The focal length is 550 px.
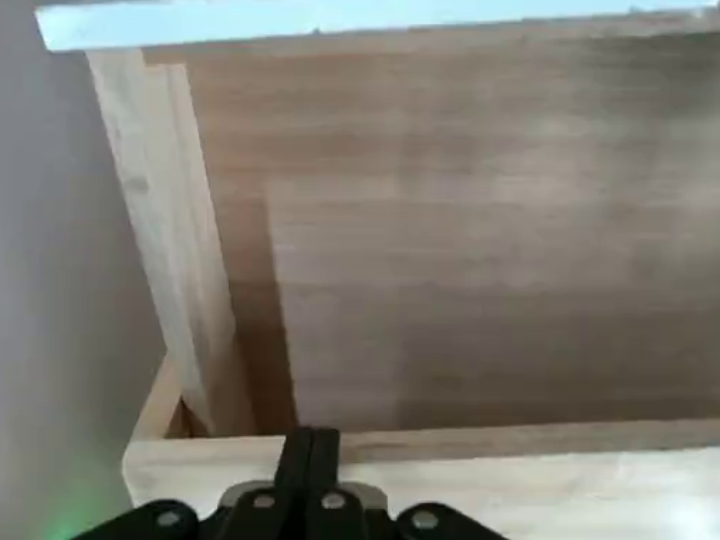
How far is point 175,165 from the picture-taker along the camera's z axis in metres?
0.17

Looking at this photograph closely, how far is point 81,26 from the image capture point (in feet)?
0.36

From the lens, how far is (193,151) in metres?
0.19

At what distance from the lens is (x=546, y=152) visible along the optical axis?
201 millimetres

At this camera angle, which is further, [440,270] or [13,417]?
[13,417]

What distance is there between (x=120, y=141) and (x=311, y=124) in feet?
0.23

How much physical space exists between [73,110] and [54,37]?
0.736ft

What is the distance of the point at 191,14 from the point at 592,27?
116mm

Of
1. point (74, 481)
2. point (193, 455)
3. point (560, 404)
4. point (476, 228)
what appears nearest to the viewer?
point (193, 455)

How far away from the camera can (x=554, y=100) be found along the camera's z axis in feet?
0.64

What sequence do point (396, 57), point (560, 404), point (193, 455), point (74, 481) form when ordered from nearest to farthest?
point (193, 455) → point (396, 57) → point (560, 404) → point (74, 481)

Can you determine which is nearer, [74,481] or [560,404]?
[560,404]

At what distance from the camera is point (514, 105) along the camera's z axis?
0.638ft

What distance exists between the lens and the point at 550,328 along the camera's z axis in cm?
23.4

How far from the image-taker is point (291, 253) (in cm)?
21.7

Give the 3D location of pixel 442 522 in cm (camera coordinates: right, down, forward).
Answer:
(1.5, 4.6, 10.0)

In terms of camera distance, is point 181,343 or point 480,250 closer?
point 181,343

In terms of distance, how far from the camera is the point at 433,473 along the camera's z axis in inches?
6.44

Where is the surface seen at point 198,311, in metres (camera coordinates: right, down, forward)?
(-0.055, 0.014, 0.187)

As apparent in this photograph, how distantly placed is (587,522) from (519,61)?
0.15 metres

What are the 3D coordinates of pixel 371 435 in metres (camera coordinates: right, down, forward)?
(0.003, 0.051, 0.168)

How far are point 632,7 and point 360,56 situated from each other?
9.9cm

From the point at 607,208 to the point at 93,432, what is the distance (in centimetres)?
40.7
